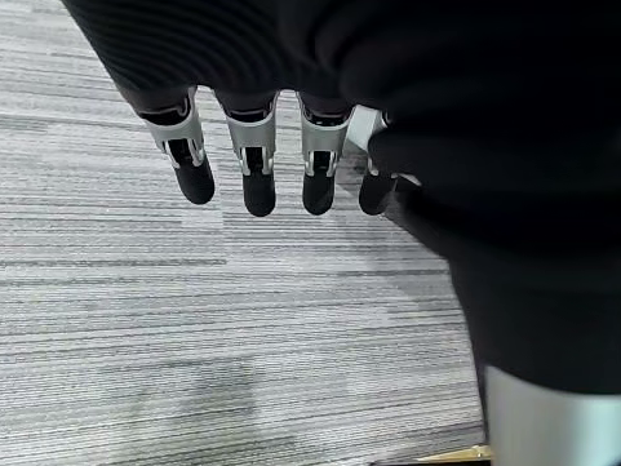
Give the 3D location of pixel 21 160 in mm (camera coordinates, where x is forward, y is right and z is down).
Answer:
(656, -475, -118)

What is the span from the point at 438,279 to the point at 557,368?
2.520 feet

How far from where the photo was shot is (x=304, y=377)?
0.618 m

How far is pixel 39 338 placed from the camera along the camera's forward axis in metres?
0.530

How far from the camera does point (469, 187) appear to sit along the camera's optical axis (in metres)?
0.061

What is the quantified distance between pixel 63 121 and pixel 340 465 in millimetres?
739

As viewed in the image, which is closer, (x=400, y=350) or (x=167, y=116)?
(x=167, y=116)

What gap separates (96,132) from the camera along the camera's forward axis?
2.389ft

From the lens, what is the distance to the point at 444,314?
0.763 m

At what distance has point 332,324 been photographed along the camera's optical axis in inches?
26.72

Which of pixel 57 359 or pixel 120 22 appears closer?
pixel 120 22

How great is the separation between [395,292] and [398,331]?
0.075m

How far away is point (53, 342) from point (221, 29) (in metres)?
0.603

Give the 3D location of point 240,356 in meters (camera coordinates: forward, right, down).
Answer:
(0.603, -0.108, 0.193)

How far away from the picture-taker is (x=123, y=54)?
0.086 meters

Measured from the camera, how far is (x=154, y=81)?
0.095 meters

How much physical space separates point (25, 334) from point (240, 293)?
1.026 ft

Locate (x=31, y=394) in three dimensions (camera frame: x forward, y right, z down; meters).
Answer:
(0.493, -0.371, 0.214)

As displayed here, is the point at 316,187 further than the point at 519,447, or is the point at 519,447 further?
the point at 316,187

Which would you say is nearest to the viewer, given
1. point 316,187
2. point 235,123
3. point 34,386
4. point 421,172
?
point 421,172

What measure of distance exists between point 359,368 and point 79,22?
0.644 metres

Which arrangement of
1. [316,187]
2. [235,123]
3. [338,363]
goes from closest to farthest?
[235,123] → [316,187] → [338,363]

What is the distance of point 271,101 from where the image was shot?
0.144 metres
